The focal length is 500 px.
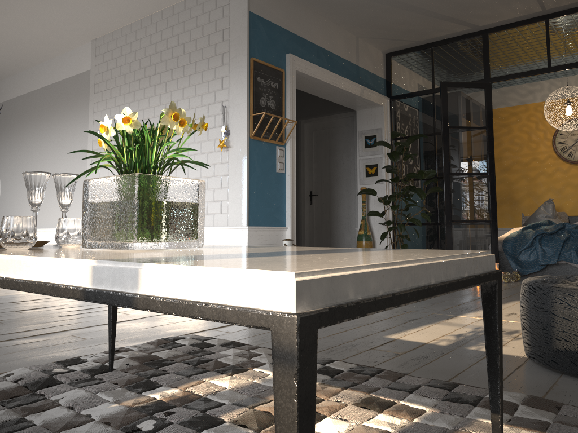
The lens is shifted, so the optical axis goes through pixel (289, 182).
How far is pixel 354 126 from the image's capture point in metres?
7.40

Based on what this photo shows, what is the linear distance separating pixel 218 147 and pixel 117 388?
3249 millimetres

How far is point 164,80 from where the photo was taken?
5.39m

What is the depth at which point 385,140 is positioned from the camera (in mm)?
6700

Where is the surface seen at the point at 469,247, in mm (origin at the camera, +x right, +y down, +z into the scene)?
(2085, 757, 5773)

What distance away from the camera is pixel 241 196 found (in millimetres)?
4548

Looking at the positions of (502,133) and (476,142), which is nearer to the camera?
(476,142)

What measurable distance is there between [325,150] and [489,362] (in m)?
6.71

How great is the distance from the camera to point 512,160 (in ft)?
27.3

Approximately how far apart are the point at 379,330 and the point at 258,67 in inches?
113

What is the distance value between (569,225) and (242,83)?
4304 mm

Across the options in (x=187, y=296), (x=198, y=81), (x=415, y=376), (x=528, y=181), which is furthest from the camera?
(x=528, y=181)

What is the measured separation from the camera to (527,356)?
2.10m

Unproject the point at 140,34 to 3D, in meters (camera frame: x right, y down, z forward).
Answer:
(-1.70, -1.70, 5.72)

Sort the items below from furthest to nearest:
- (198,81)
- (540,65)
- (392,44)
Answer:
(392,44) > (540,65) > (198,81)

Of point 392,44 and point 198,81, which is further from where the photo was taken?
point 392,44

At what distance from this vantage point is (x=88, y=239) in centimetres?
121

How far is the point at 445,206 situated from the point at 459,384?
13.9ft

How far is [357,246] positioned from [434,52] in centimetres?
271

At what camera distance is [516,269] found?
609cm

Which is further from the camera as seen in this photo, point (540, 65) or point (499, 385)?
point (540, 65)

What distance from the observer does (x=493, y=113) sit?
8554 mm

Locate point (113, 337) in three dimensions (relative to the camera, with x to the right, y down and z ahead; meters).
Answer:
(-0.67, 0.60, 1.91)
